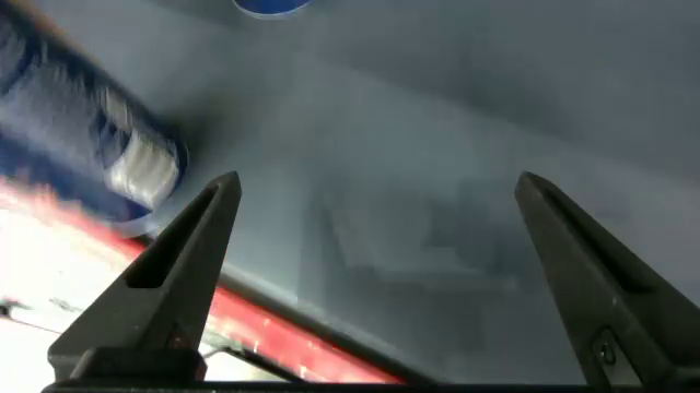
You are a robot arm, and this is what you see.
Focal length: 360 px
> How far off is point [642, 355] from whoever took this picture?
Approx. 6.8 cm.
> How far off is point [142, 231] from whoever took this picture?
Approx. 19.2 cm.
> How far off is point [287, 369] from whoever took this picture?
Approx. 17.1 cm.
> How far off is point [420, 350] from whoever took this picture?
Approx. 16.2 cm.
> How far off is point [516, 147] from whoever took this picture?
Approx. 19.5 cm.
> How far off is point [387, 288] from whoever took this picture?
Approx. 17.3 cm.
